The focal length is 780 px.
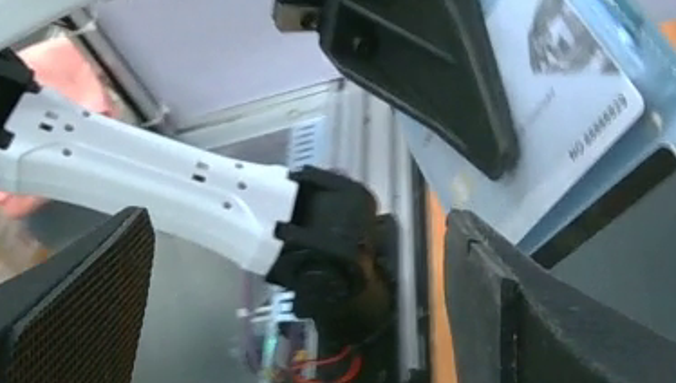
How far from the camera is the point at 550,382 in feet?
0.268

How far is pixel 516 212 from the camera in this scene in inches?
8.84

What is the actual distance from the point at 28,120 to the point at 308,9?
30.3cm

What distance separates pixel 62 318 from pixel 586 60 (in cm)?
14.4

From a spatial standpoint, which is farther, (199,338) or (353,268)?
(199,338)

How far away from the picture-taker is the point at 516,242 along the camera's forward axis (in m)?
0.226

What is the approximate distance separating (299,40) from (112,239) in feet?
2.344

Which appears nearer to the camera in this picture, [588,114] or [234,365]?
[588,114]

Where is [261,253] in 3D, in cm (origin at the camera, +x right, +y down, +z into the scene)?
(-5.1, 4.1, 52.5)

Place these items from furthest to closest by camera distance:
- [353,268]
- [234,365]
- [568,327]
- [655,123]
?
[234,365]
[353,268]
[655,123]
[568,327]

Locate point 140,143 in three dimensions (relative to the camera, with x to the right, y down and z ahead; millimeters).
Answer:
(-133, -33, 518)

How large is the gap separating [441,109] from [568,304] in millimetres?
146

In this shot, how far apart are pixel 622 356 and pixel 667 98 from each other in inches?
4.48

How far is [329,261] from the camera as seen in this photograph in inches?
20.70

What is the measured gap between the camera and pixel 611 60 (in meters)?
0.186

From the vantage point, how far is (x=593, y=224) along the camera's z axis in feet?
0.656

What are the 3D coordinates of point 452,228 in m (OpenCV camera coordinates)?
(0.020, 0.006, 0.138)

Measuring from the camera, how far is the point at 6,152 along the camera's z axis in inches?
19.06

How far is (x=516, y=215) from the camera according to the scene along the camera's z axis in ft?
0.738

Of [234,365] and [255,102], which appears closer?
[234,365]

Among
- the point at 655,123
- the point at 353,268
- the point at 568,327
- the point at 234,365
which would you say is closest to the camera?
the point at 568,327

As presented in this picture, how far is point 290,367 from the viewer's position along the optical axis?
63.2cm

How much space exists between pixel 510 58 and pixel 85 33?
67.2 centimetres
